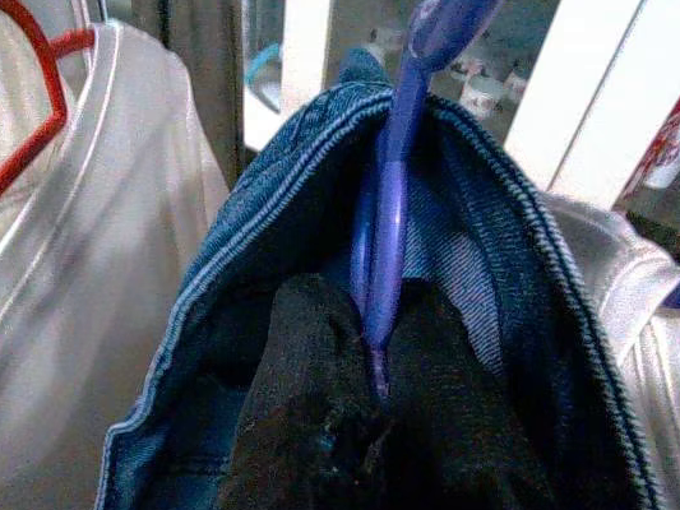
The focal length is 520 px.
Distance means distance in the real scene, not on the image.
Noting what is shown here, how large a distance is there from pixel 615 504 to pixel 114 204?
0.882 ft

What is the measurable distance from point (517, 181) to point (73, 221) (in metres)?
0.226

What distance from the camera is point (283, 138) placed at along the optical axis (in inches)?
3.73

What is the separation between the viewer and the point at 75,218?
0.794 ft

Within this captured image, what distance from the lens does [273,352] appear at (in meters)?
0.072

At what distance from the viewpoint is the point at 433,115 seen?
0.258ft

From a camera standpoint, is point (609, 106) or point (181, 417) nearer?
point (181, 417)

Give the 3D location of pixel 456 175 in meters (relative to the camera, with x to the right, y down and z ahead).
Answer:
(0.018, -0.013, 0.082)

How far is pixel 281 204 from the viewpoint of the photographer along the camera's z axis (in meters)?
0.088

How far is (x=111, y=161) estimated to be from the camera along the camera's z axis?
26.9 cm

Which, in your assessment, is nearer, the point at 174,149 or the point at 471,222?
the point at 471,222

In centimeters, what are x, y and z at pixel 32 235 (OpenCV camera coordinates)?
(-13.1, -0.8, 21.3)

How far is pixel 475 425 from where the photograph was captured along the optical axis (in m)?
0.061

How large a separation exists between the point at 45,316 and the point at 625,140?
472mm

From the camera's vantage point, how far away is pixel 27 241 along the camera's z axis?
0.211 m

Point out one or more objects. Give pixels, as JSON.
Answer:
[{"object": "purple hanger", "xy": [384, 221]}]

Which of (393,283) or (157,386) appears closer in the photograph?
(393,283)

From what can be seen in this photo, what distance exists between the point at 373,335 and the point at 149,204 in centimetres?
27.2
